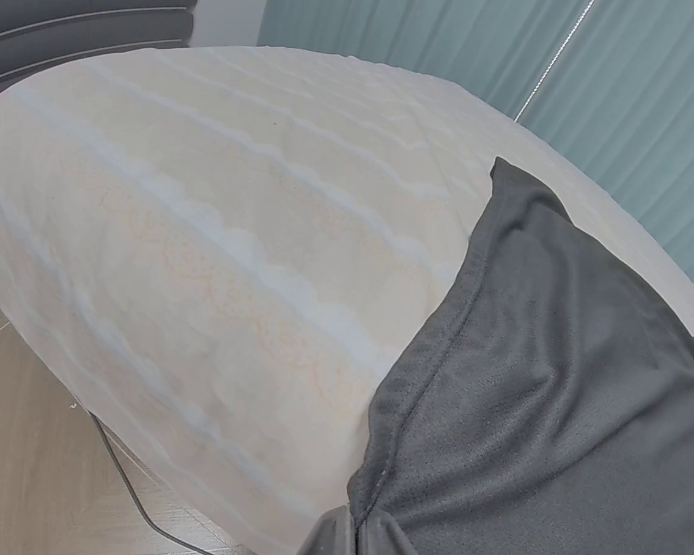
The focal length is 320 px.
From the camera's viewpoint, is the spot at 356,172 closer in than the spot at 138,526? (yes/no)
yes
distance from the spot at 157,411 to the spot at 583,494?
20.9 centimetres
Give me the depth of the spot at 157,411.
13.7 centimetres
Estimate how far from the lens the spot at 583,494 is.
9.7 centimetres
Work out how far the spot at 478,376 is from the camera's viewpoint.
12.6 centimetres
